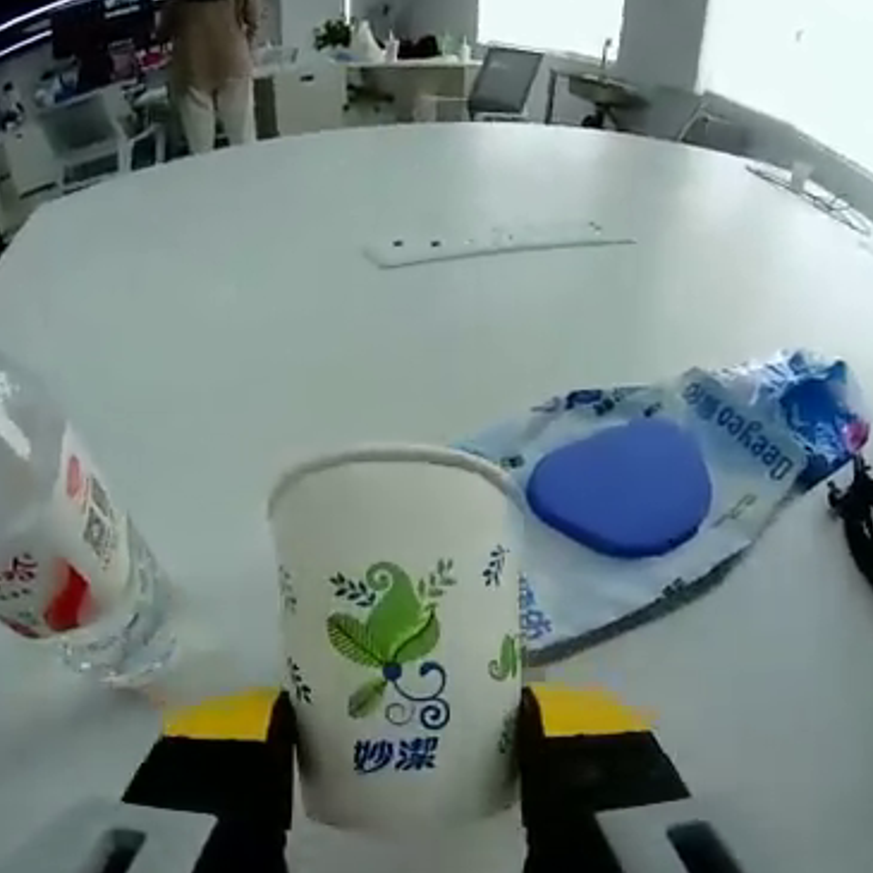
(1) What does the paper cup at pixel <400, 534> measure across?
1. 133 millimetres
2. 30 millimetres
3. 49 millimetres
4. 81 millimetres
Solution: 3.
(2) Say the depth of the white power strip at pixel <400, 249>.
1. 700 millimetres
2. 411 millimetres
Solution: 2.
